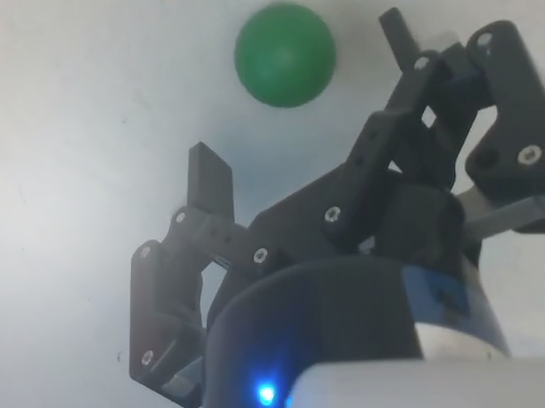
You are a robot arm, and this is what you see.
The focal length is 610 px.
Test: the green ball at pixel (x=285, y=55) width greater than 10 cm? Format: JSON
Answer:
{"answer": false}
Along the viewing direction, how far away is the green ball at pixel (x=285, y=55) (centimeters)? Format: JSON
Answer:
{"answer_cm": 24.9}
